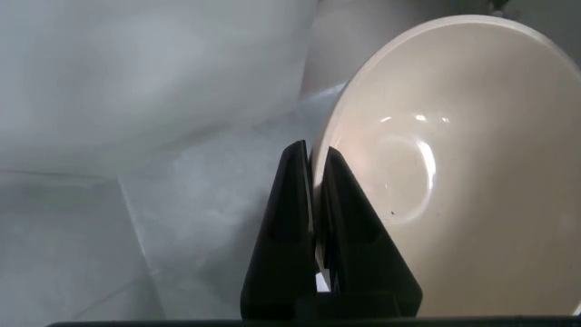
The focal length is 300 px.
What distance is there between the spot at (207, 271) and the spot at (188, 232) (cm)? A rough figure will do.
Around 10 centimetres, point to point.
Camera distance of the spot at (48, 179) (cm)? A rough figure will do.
Somewhere near 44 centimetres.
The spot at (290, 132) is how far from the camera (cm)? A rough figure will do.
72 centimetres.
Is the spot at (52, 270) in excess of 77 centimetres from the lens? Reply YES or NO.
NO
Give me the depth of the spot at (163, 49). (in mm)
Roughly 247 millimetres from the viewpoint.
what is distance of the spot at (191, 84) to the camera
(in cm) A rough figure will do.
Estimated at 33 centimetres.
